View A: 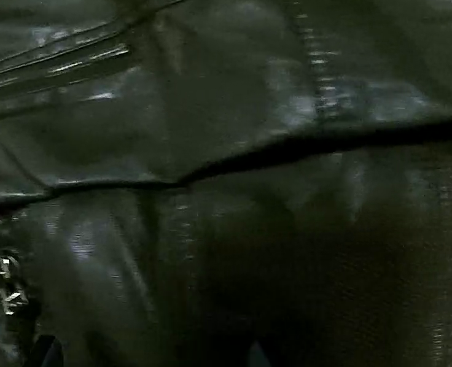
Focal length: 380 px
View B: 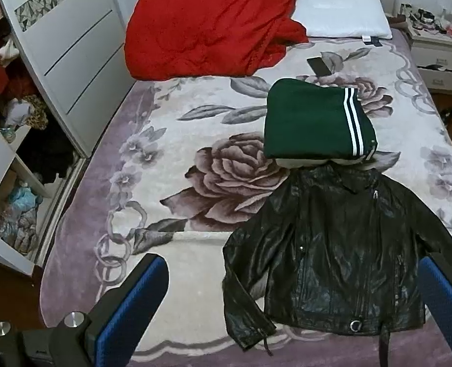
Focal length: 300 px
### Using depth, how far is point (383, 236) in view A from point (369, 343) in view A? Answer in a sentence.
I'd say 53 mm.

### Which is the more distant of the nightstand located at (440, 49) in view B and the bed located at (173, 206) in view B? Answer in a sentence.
The nightstand is further away.

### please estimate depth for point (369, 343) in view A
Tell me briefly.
Maybe 165 mm.

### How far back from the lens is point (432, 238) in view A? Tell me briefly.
Somewhere near 167 mm.

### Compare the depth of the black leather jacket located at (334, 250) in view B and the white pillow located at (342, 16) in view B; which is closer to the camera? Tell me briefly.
The black leather jacket.

